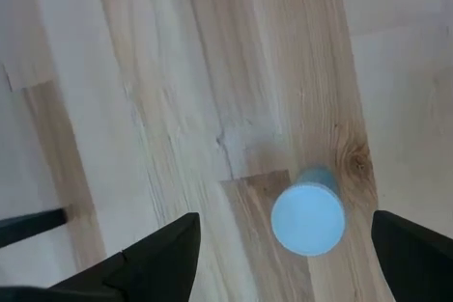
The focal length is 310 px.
### Quick one: is the pale blue cap @ (307,219) under 1.4 centimeters wide? Return JSON.
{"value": false}

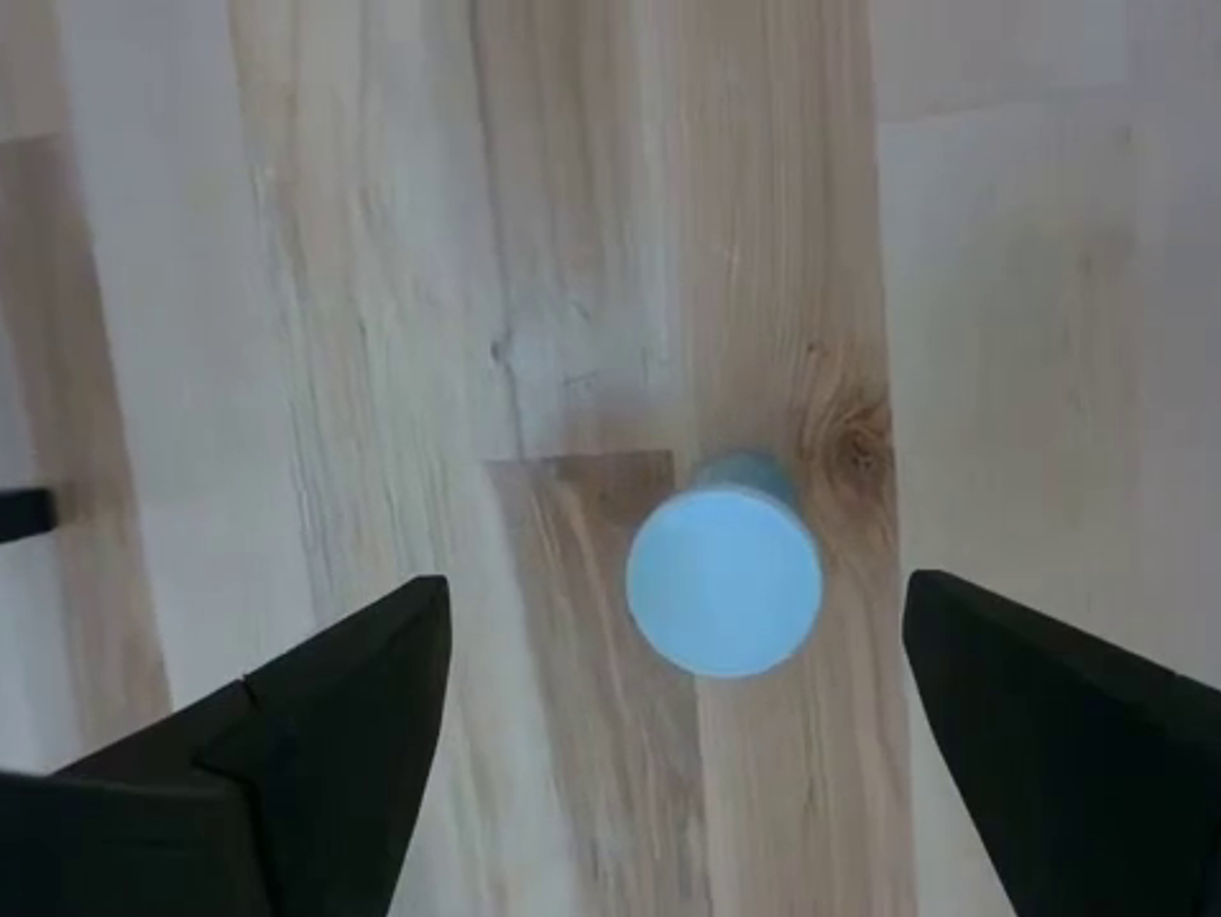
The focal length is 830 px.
### Quick one: is the pale-blue-capped bottle @ (726,581) under 4 centimeters wide? Return JSON.
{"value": true}

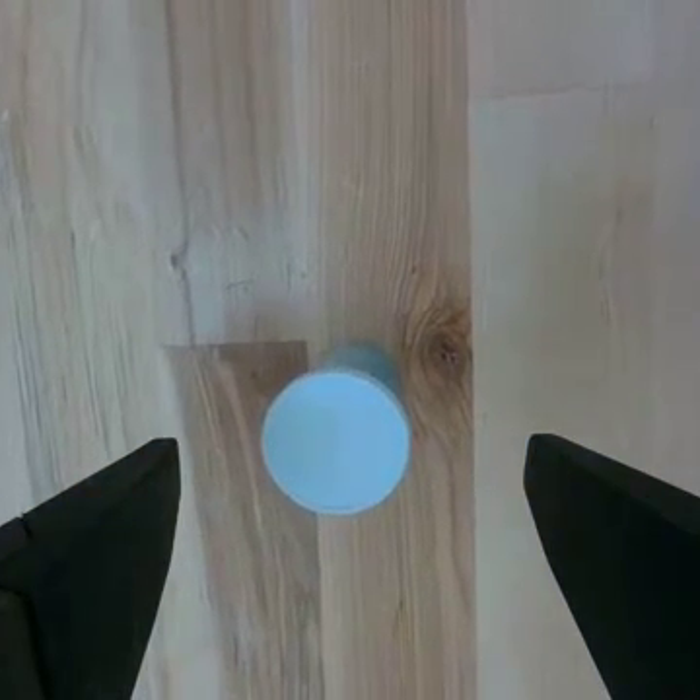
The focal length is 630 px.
### Quick one: is the blue-capped bottle @ (337,442) under 1 centimeter wide? Return JSON.
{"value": false}

